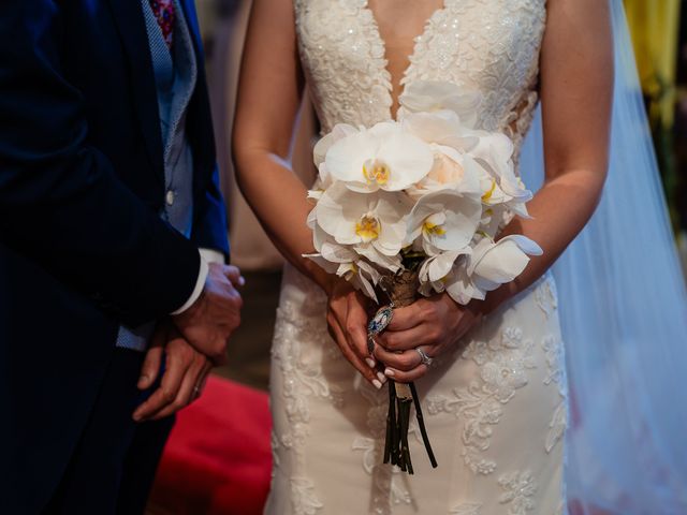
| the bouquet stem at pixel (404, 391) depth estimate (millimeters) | 1252 |
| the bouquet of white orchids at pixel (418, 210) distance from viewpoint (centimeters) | 114 |
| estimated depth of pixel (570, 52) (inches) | 52 |
